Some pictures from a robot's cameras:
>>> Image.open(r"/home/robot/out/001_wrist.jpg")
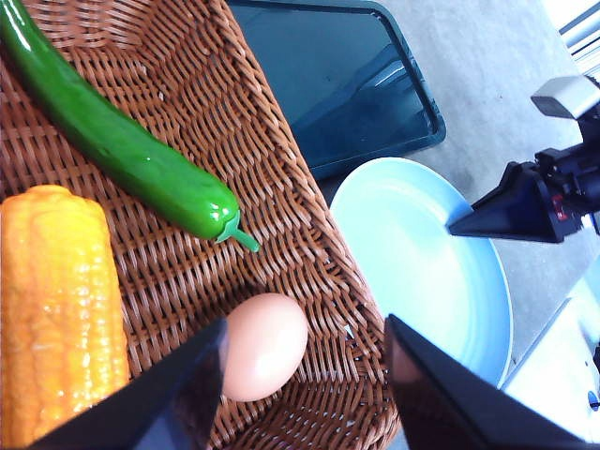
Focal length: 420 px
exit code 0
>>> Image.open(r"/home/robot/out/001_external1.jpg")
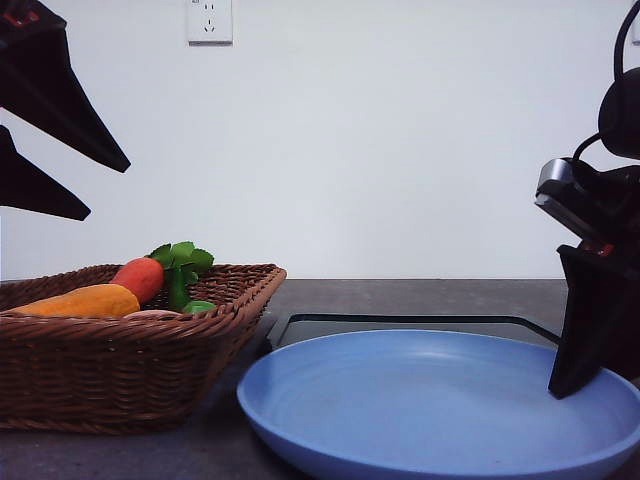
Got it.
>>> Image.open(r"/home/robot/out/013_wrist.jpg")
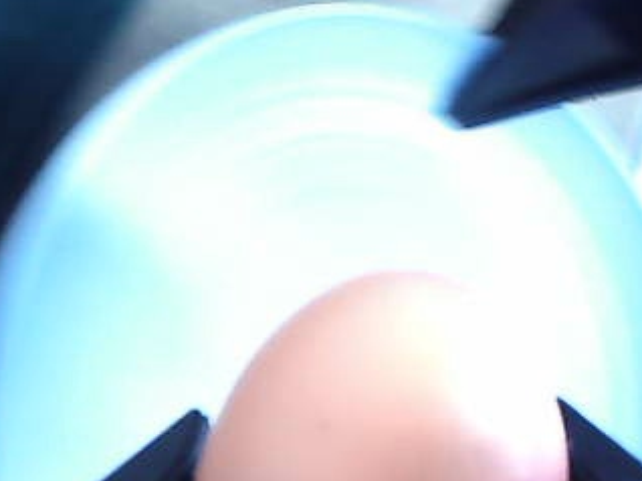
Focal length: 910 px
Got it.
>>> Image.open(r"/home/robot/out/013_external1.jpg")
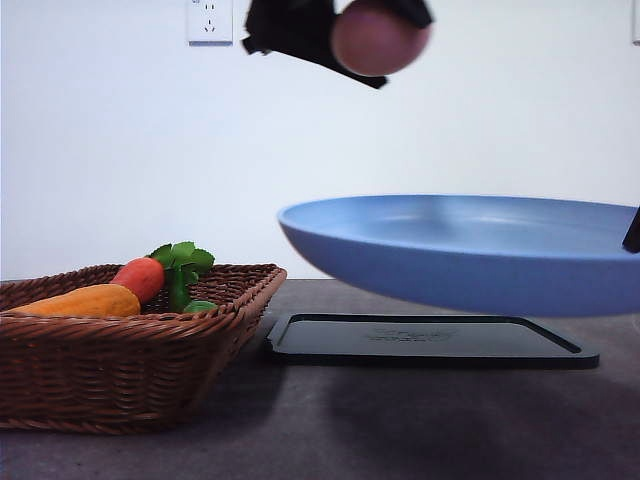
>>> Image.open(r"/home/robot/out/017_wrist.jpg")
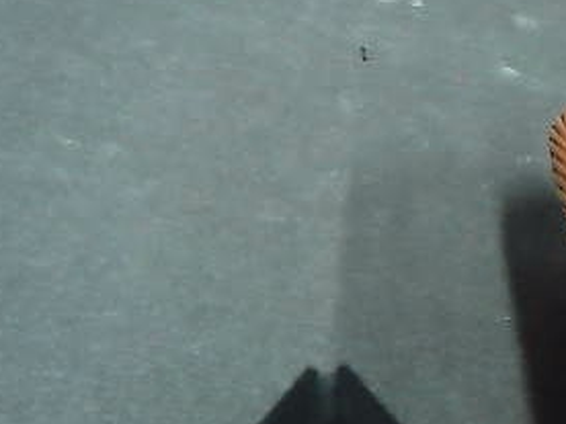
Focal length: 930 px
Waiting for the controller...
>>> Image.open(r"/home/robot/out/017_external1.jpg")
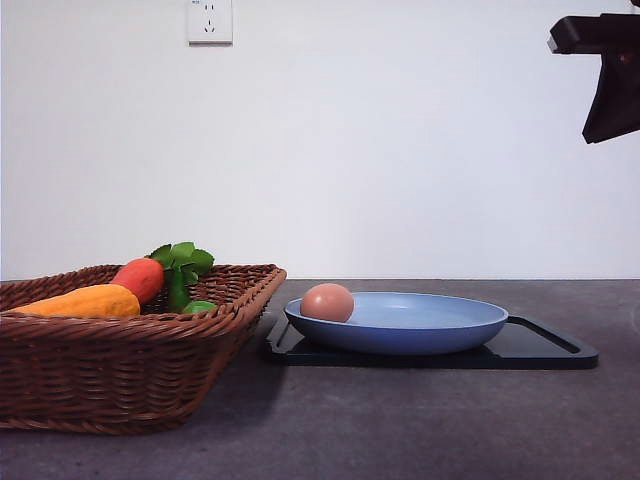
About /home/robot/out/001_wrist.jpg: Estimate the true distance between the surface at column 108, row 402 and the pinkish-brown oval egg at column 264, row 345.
13.0cm.
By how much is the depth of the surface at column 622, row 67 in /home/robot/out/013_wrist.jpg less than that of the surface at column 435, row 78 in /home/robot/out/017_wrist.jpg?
25.0cm.
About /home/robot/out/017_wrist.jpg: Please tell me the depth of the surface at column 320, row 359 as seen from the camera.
30.1cm.
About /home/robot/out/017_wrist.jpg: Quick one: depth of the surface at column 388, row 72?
47.1cm.
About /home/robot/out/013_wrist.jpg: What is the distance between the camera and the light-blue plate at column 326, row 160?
26.1cm.
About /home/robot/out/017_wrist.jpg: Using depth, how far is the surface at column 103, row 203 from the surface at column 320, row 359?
10.4cm.
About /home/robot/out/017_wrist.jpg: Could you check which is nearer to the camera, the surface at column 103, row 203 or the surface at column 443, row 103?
The surface at column 103, row 203.
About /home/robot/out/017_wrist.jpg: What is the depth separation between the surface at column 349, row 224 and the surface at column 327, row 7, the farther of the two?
16.3cm.
